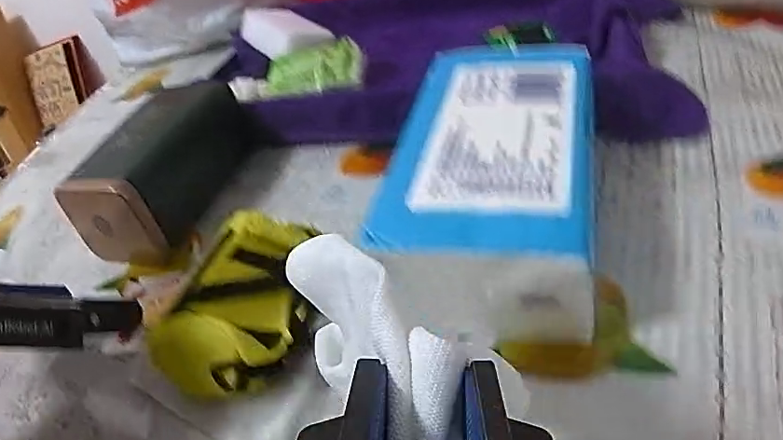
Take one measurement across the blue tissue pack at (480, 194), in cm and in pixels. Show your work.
Real size ≈ 8.8 cm
Edges: (377, 194), (593, 194)
Size in pixels = 593 - 377 = 216 px
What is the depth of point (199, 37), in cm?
58.4
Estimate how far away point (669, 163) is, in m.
0.303
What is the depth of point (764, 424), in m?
0.181
